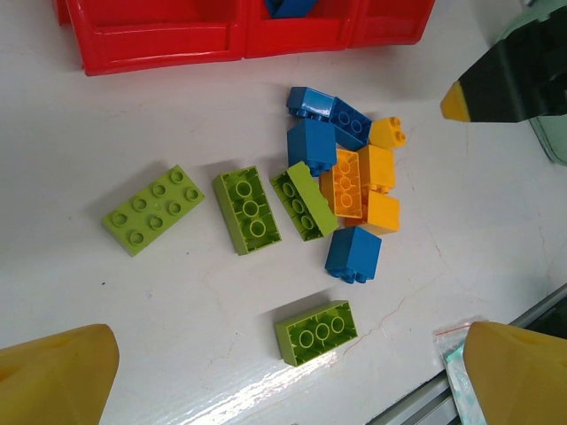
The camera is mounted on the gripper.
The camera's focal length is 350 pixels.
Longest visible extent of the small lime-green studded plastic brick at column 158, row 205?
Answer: 63 millimeters
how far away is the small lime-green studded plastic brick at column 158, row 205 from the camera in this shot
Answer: 235 millimeters
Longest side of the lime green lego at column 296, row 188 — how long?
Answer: 60 millimeters
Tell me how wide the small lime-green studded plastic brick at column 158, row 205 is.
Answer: 30 millimeters
